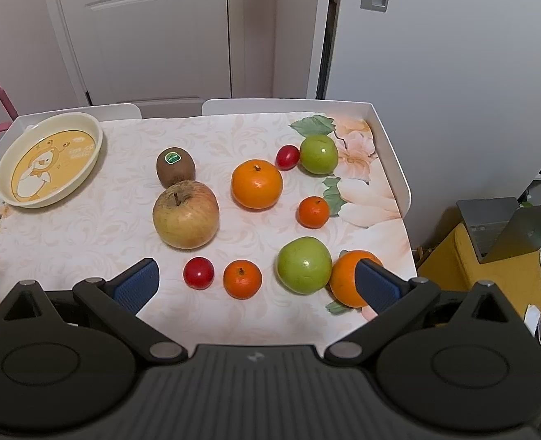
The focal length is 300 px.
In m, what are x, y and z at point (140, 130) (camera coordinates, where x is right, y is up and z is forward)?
(-0.207, 0.139, 0.441)

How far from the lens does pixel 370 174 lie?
413 mm

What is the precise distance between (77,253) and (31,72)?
111.9 centimetres

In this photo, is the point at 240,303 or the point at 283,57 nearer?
the point at 240,303

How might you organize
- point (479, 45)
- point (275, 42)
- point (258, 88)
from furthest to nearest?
point (258, 88) > point (275, 42) > point (479, 45)

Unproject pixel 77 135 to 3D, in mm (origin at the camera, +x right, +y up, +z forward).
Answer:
(-323, 134, 425)

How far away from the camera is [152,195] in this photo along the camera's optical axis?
0.375 m

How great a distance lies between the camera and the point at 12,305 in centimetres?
6.2

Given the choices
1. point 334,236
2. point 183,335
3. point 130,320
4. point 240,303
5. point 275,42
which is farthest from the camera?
point 275,42

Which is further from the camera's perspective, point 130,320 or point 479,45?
point 479,45

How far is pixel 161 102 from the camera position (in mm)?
1380

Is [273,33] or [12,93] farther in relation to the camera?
[273,33]

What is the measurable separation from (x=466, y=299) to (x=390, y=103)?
0.560 m

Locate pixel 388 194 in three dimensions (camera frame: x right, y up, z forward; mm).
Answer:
(160, 32, 391)

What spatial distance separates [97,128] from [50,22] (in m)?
1.125

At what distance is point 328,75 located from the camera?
489 mm

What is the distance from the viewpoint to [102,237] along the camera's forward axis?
0.334 m

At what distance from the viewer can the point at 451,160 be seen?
69.3 cm

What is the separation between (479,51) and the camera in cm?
43.0

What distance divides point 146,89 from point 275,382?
5.061 feet

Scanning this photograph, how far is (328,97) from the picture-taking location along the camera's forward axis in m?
0.528

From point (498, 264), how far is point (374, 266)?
85.5 cm

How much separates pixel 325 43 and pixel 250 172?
0.930 ft
